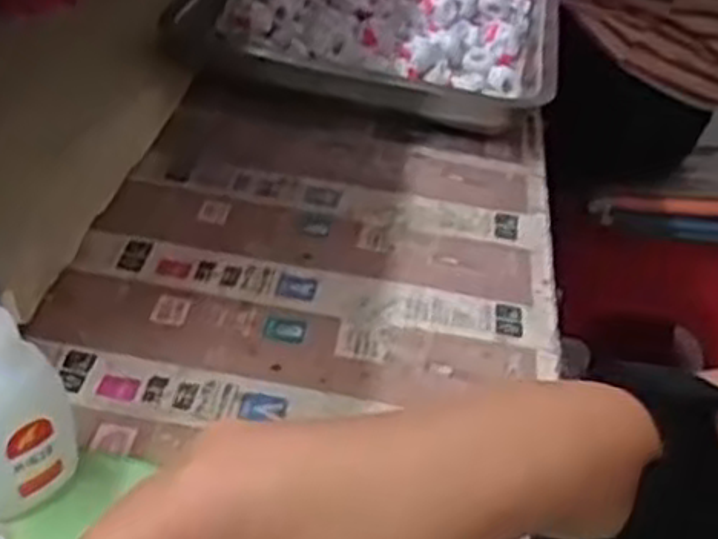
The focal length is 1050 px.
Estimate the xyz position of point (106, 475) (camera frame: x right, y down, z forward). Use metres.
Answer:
(-0.097, 0.079, 0.396)

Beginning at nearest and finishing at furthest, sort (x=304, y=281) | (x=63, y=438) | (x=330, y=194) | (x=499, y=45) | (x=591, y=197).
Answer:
(x=63, y=438), (x=304, y=281), (x=330, y=194), (x=499, y=45), (x=591, y=197)

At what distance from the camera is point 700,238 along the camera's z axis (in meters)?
0.996

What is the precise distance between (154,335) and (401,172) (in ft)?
0.689

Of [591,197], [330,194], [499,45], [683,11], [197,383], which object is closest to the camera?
[197,383]

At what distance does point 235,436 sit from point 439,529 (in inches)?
2.44

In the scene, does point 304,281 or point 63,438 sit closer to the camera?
point 63,438

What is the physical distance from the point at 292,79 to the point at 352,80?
0.041m

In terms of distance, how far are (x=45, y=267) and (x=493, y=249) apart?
235 millimetres

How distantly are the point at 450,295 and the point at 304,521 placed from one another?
261mm

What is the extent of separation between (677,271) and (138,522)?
82.2cm

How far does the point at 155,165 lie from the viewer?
600 millimetres

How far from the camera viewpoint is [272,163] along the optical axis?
61.5 centimetres

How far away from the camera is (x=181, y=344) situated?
0.473 metres

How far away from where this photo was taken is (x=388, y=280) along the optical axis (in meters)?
0.533

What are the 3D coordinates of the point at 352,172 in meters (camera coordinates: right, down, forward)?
(-0.005, -0.057, 0.621)

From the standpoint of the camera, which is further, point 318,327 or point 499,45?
point 499,45

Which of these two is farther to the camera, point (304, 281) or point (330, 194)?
point (330, 194)

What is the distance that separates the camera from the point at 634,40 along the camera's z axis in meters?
0.903

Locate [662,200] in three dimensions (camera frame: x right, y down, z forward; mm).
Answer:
(277, -63, 991)

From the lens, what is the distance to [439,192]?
0.612m

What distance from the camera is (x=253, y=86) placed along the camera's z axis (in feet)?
2.161

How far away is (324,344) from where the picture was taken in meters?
0.485
